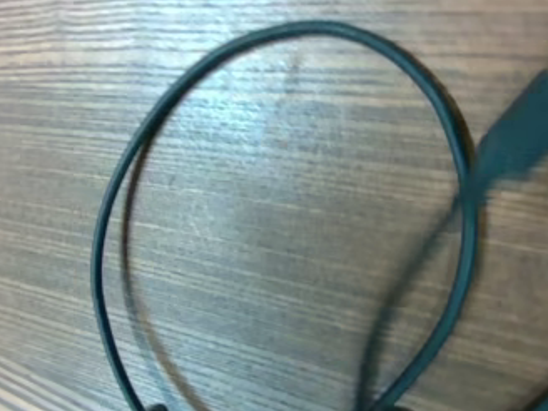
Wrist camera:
<question>Please compute the straight-line distance between the spot at x=0, y=79 and the spot at x=296, y=261. In cm, please. A rough figure will do.</question>
<answer>About 15 cm apart.</answer>
<question>Need depth of the spot at x=383, y=370 from the camera. In cm, please. A rough figure will do.</question>
<answer>The spot at x=383, y=370 sits about 16 cm away.</answer>
<question>The spot at x=0, y=79 is how far from the camera (cm)? A rough figure will do.</question>
<answer>23 cm.</answer>
<question>Which one's nearer, the spot at x=296, y=261 or the spot at x=515, y=37?</question>
<answer>The spot at x=515, y=37.</answer>
